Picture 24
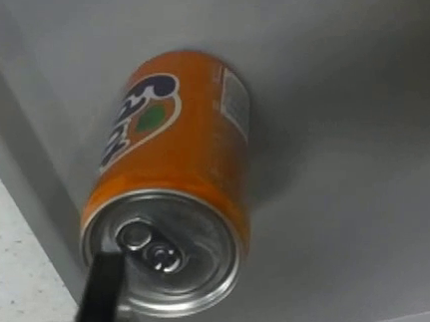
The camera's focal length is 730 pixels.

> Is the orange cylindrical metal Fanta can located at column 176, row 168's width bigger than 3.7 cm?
Yes
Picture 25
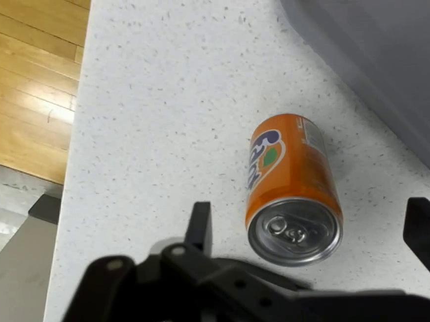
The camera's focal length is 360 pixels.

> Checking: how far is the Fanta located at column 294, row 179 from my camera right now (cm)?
About 20.0 cm.
